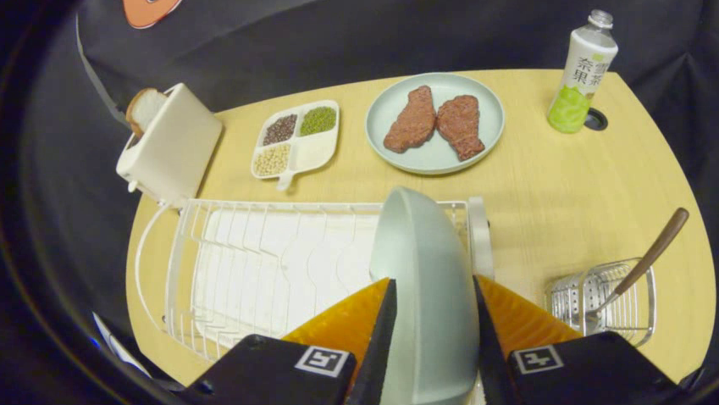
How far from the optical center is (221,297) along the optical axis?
35.5 cm

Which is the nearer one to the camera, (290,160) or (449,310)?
(449,310)

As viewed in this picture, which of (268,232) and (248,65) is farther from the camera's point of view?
(248,65)

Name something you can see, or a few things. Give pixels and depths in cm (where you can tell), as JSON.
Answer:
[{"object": "bottle", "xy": [582, 73], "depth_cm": 19.7}, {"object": "white toaster", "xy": [167, 141]}, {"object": "pale green plate", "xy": [426, 302], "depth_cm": 9.2}, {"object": "wooden table", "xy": [561, 192], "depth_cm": 27.1}, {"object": "brown-handled spoon", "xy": [650, 256], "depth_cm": 11.0}, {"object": "white wire dish rack", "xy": [255, 268]}]

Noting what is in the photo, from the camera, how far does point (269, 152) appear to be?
0.45 metres

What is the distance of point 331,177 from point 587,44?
389 mm

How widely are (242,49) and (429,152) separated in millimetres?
537

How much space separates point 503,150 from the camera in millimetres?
323

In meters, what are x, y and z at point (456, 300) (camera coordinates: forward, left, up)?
(0.095, -0.035, -0.045)

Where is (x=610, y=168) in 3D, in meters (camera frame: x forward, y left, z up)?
(0.254, -0.338, 0.045)

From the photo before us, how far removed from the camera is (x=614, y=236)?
221 millimetres

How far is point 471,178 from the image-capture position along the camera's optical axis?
32.2 cm

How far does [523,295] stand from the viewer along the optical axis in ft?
0.79

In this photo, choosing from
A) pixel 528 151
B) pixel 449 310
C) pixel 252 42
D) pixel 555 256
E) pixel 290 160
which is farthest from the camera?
pixel 252 42

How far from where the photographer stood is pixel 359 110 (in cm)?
45.6

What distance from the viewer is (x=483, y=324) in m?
0.09

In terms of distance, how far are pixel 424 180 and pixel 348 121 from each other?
0.641ft

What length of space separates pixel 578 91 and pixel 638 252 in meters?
0.25
